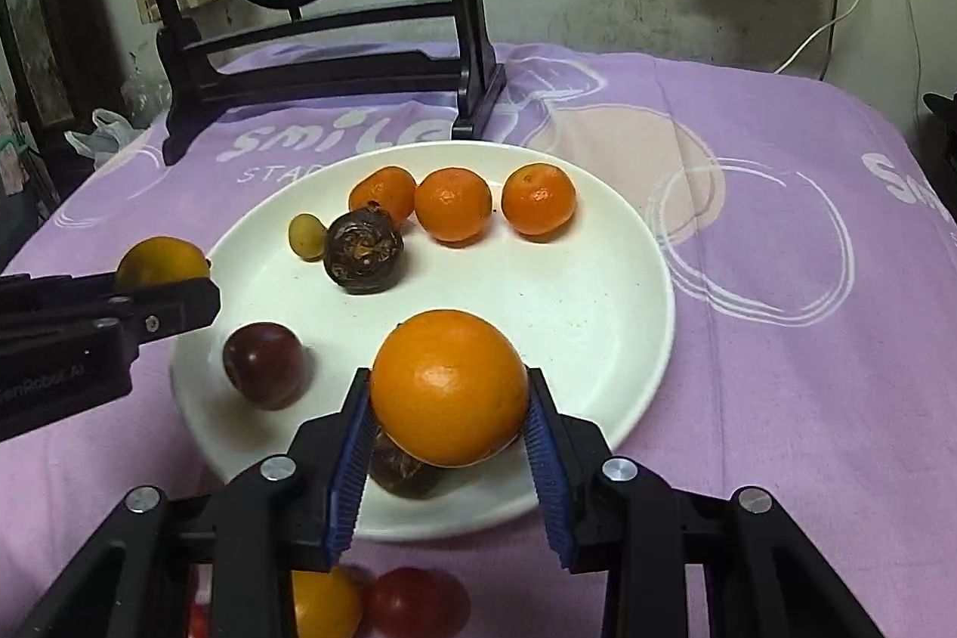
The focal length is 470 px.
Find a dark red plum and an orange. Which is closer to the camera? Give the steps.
Dark red plum: pixel (263, 365), depth ~ 18.9 cm
Orange: pixel (450, 388), depth ~ 9.5 cm
Depths: 9.5 < 18.9
Closer to the camera: orange
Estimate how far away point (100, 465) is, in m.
0.189
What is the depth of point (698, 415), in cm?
18.1
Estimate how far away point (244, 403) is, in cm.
20.5
